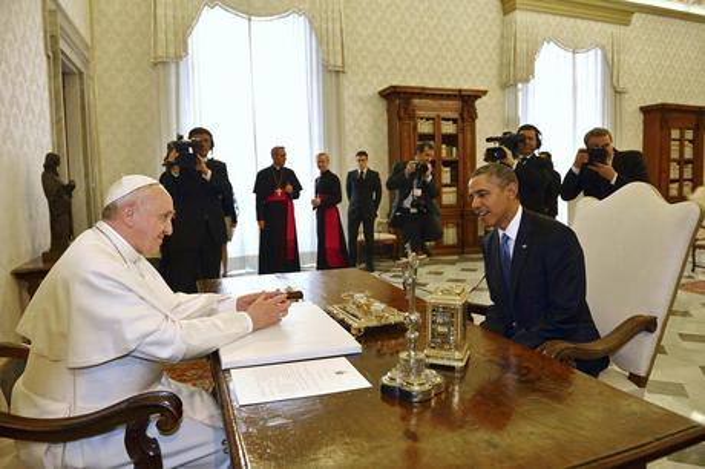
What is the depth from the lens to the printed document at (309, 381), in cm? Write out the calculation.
Edges: (230, 391), (363, 375)
Physical size across the view ≈ 31.3 cm
Apparent size = √((363 − 230)² + (391 − 375)²) = 134 px
Focal length ≈ 560 px
Distance from the camera = focal length × physical size / apparent size = 560 × 31.3 / 134 = 130.8 cm
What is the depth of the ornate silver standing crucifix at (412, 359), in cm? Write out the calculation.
Edges: (417, 255), (392, 396)
Physical size across the view ≈ 31.5 cm
Apparent size = √((417 − 392)² + (396 − 255)²) = 143 px
Distance from the camera = focal length × physical size / apparent size = 560 × 31.5 / 143 = 123.4 cm
